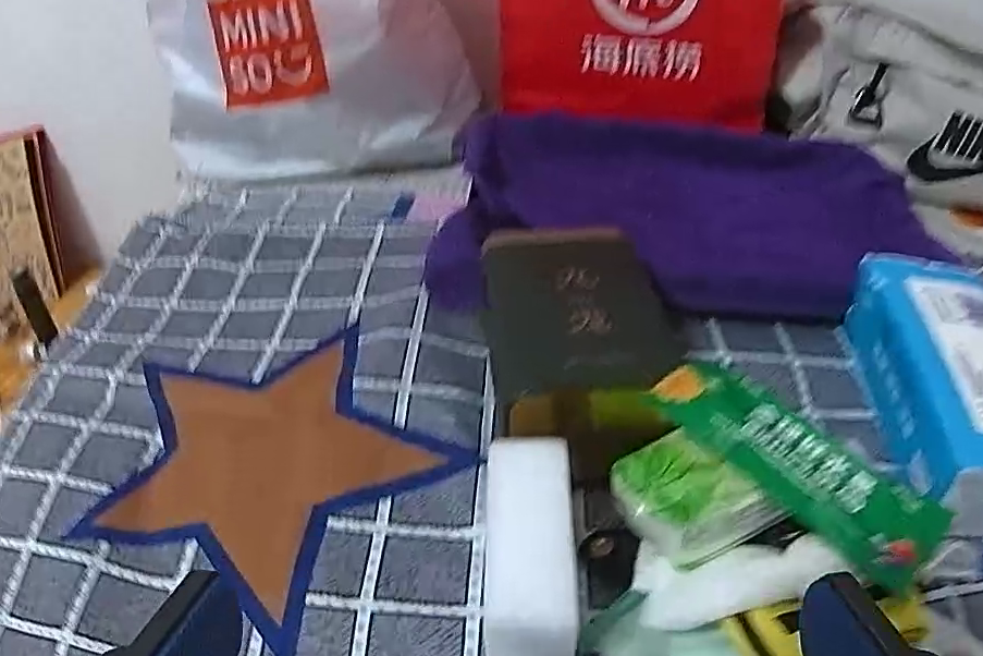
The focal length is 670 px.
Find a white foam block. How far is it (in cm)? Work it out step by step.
Pixel: (530, 536)
Edge pixels: (486, 562), (576, 562)
Apparent span = 576 - 486 = 90 px
Real span ~ 2.9 cm
Distance = focal length * real span / apparent span = 670 * 2.9 / 90 = 21.6 cm
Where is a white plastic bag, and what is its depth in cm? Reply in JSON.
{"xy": [306, 45], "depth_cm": 40.1}
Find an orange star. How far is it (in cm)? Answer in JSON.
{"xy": [258, 463], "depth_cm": 30.1}
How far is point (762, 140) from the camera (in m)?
0.513
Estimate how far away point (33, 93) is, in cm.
57.8
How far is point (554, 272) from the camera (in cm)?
31.4
